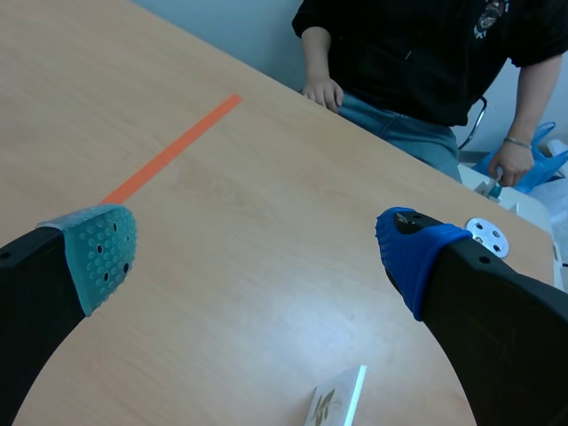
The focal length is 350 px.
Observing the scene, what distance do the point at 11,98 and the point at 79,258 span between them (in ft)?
1.696

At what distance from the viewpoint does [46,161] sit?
0.423 metres

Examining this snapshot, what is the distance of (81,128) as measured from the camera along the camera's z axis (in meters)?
0.470

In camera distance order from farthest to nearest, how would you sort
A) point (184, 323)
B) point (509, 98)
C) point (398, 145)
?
point (509, 98), point (398, 145), point (184, 323)

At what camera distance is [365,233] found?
501 mm

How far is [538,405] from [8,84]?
641 mm

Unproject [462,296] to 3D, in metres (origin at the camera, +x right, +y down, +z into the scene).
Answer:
(0.041, 0.020, 0.082)

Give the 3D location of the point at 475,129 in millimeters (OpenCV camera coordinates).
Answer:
(562, -249, 1043)

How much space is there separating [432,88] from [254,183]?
0.561 metres

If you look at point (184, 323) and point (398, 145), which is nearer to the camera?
point (184, 323)

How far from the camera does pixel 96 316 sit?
337mm

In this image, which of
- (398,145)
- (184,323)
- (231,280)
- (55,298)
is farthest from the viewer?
(398,145)

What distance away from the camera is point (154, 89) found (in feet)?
1.834

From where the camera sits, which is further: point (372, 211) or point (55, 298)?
point (372, 211)

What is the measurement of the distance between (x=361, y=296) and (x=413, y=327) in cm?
7.4

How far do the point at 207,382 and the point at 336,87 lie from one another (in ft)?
2.165

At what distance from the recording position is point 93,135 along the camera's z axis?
46.9 cm

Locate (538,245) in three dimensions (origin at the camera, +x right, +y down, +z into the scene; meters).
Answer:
(0.442, 0.061, 0.610)

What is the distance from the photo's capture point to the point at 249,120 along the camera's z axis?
1.894 ft

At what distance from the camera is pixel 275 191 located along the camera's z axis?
1.641ft

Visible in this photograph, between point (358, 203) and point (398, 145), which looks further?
point (398, 145)

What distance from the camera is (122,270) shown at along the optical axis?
11.6 centimetres

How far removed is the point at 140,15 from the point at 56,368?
65.4cm
